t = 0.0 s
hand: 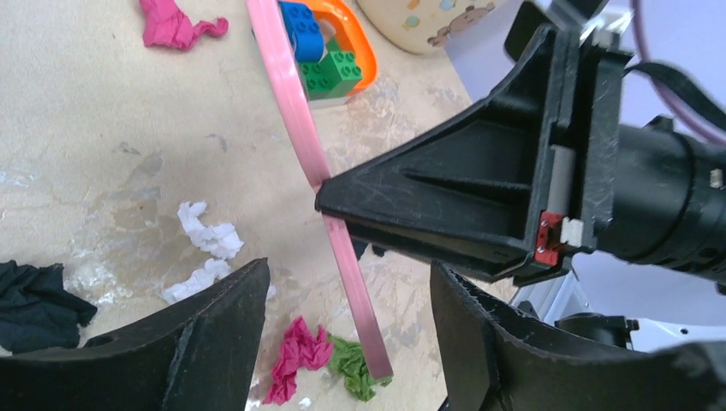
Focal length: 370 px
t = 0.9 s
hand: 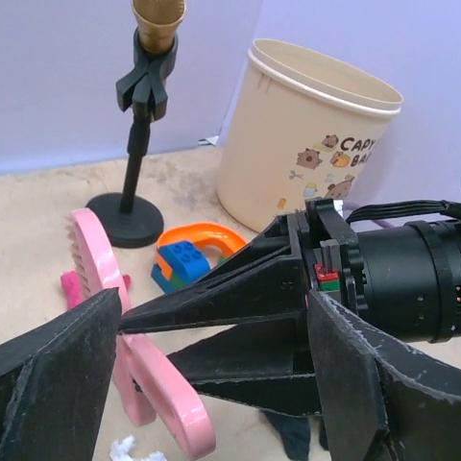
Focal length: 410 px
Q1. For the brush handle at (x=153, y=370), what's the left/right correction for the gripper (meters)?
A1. Left by 0.022 m

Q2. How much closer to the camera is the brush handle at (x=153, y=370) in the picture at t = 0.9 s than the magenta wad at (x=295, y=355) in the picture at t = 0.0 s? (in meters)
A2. 0.124 m

